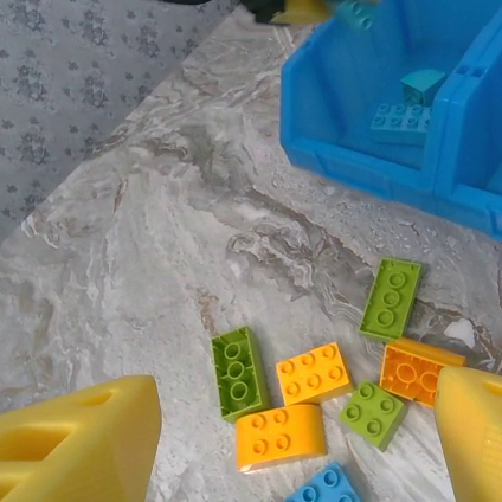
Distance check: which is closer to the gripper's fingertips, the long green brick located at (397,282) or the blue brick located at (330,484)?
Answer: The blue brick
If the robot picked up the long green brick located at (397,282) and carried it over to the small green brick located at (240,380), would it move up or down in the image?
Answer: Down
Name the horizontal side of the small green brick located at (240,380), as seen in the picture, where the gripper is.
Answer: Right
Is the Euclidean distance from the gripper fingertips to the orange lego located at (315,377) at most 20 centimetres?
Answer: No
